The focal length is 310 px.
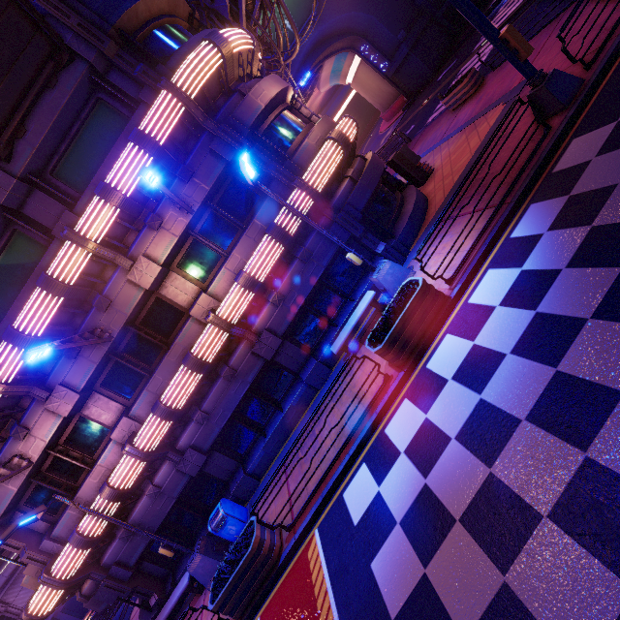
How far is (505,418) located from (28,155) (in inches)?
548

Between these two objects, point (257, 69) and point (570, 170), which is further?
point (257, 69)

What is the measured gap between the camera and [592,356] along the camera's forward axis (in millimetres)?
4352

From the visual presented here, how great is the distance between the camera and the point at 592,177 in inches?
243

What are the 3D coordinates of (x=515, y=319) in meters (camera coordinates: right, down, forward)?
(3.90, 0.17, 5.87)

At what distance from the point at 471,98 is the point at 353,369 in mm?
15478

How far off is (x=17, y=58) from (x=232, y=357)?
10241mm

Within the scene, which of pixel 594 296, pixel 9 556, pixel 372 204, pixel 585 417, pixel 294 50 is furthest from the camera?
pixel 9 556

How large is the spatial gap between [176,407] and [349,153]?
35.6 feet

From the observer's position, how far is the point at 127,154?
9016 mm

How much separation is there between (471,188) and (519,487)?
9.01 metres

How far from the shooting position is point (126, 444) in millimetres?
9930

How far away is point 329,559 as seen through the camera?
21.6 feet

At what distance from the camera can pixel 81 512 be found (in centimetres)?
1080

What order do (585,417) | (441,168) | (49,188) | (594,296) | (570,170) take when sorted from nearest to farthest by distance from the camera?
(585,417)
(594,296)
(570,170)
(49,188)
(441,168)

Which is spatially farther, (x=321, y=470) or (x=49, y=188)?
(x=49, y=188)

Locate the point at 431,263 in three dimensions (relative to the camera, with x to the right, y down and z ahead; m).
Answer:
(3.76, -1.42, 9.58)

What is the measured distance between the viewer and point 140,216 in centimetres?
1009

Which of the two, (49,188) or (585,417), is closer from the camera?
(585,417)

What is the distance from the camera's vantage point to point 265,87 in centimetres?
1072

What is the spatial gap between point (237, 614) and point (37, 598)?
304 inches

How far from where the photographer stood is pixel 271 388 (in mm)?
12172

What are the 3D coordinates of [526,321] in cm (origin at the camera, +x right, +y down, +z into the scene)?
(394, 20, 564)
